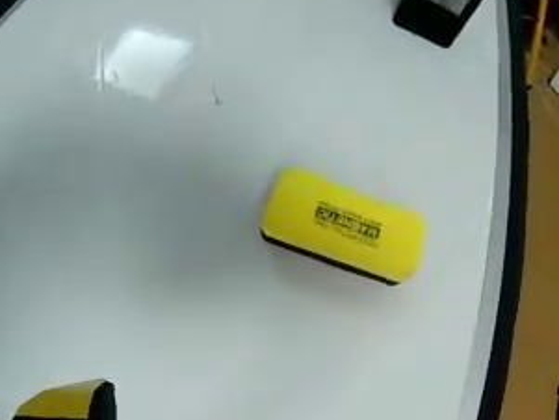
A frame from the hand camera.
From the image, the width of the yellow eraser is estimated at 50 millimeters.
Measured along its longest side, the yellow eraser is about 108 millimeters.
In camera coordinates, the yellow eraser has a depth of 257 millimeters.
